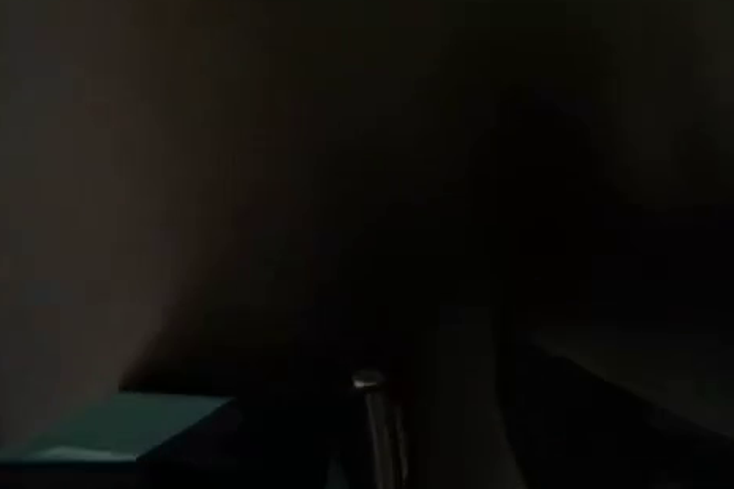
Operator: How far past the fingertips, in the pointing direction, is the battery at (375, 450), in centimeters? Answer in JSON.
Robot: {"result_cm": 0.8}
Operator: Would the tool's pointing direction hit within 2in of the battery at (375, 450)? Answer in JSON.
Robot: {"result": true}
